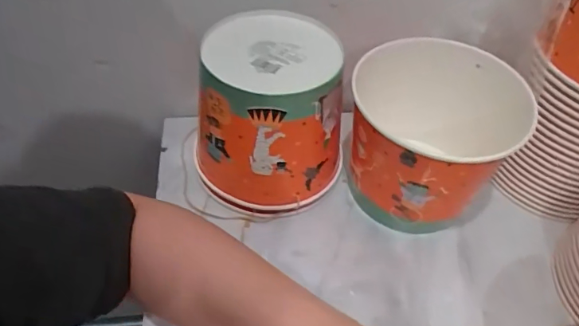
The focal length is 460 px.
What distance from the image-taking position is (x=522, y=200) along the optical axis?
497mm

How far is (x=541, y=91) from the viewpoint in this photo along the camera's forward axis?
420 mm

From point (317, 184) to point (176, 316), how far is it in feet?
0.66

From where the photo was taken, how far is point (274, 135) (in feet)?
1.35

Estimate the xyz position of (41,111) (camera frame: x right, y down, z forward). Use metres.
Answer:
(-0.297, -0.061, 0.560)

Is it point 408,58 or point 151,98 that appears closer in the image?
point 408,58

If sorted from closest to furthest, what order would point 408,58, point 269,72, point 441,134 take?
point 269,72 < point 408,58 < point 441,134

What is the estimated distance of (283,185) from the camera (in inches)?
17.88

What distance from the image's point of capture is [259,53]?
44.3cm

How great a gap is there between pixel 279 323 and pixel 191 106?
37.4cm

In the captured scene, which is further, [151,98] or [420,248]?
[151,98]

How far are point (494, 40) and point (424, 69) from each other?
0.07 m

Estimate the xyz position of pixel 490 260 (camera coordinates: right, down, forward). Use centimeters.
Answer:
(20.3, 9.8, 46.6)

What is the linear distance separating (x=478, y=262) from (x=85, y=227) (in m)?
0.37

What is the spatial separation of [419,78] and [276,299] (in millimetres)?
301

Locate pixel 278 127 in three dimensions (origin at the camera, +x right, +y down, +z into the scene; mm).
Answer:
(-10, -31, 404)

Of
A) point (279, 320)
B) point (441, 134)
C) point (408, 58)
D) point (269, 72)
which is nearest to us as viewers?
point (279, 320)

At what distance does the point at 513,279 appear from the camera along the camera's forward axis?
17.81 inches

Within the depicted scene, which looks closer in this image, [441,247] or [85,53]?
[441,247]

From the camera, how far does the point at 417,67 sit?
47.4 cm

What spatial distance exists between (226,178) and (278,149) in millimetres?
75

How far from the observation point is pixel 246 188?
462 millimetres

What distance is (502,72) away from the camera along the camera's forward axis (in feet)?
1.51
